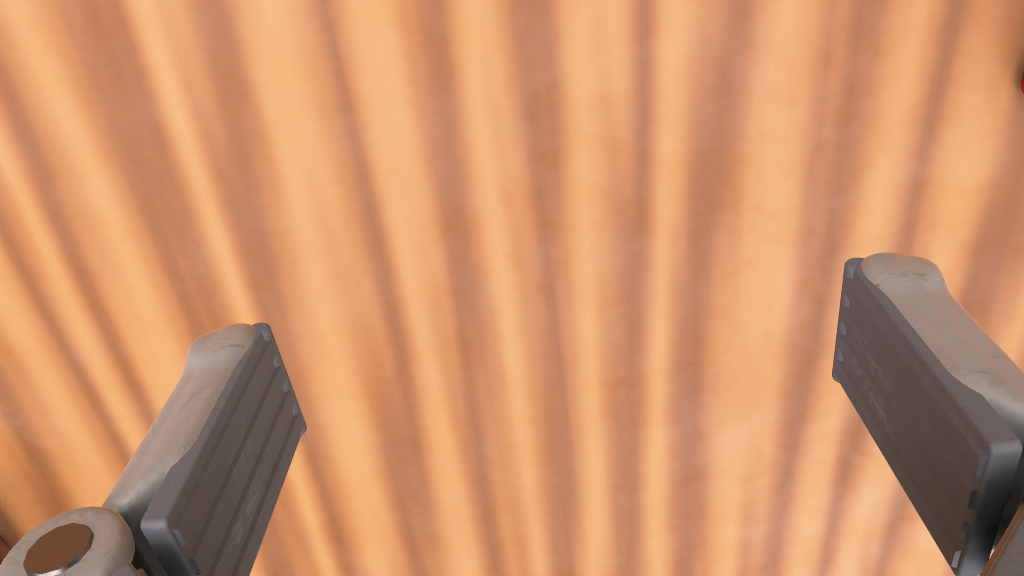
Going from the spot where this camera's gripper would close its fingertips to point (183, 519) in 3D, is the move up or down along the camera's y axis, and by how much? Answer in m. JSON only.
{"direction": "down", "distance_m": 0.020}

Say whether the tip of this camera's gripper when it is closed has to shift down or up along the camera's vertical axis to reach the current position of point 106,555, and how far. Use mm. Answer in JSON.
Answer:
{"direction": "down", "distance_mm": 22}

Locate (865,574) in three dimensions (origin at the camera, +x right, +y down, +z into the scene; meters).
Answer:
(0.223, 0.181, 0.484)

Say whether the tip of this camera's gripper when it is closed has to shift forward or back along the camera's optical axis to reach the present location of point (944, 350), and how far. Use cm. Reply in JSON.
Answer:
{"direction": "back", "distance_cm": 3.3}

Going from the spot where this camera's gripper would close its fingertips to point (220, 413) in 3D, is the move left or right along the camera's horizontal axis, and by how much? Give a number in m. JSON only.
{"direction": "left", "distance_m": 0.051}

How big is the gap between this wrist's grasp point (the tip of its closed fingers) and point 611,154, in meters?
0.21

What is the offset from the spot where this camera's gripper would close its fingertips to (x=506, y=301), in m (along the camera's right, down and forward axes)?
(-0.010, -0.004, 0.236)

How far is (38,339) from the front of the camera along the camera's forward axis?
38.2cm

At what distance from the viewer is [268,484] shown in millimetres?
126

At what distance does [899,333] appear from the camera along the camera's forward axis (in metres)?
0.11

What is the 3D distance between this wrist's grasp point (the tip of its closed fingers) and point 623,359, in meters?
0.26

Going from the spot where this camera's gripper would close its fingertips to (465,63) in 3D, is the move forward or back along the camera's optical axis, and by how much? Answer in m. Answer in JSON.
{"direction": "forward", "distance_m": 0.173}

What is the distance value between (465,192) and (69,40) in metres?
0.17

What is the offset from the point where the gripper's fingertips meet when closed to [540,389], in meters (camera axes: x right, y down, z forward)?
(0.007, 0.043, 0.265)

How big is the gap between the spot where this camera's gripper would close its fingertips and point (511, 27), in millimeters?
201

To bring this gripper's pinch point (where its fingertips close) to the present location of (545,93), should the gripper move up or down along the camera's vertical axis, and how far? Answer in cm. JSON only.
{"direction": "up", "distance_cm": 9.0}

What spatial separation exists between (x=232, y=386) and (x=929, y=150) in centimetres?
31.7

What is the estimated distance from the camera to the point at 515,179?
33.7 cm

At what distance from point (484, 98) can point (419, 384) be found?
0.16 meters

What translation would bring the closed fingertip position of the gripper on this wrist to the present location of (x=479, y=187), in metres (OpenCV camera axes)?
(-0.022, -0.054, 0.203)
